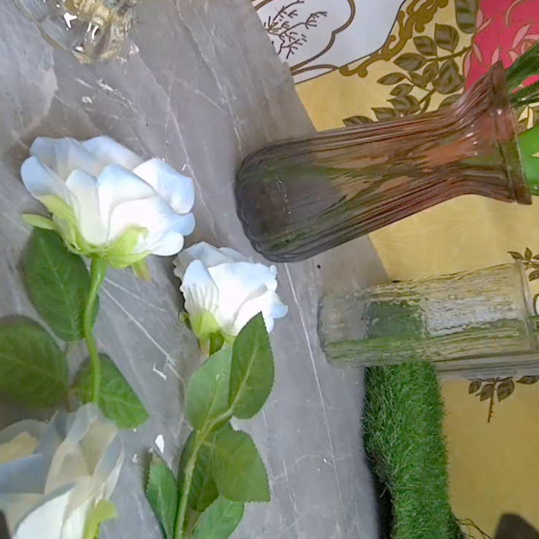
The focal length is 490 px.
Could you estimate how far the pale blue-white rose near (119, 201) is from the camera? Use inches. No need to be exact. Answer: Somewhere near 9 in.
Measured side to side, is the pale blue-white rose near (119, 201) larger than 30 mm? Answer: Yes.
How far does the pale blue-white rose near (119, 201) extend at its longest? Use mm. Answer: Estimated 87 mm.
